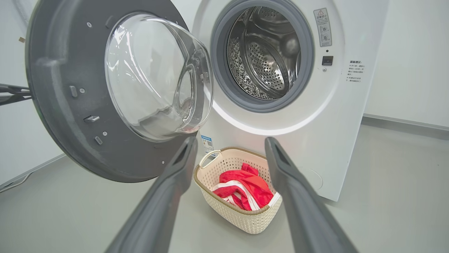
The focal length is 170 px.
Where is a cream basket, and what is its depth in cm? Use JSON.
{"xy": [251, 220], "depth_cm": 42.3}
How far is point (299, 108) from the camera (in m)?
0.45
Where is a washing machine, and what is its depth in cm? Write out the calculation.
Location: (139, 82)
Opposite edges: (33, 100), (366, 100)
Size in pixels = 366 − 33 = 333 px
Real size ≈ 54.5 cm
Distance from the camera = focal length × real size / size in pixels = 170 × 54.5 / 333 = 27.8 cm
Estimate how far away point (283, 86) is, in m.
0.78
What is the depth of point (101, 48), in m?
0.25
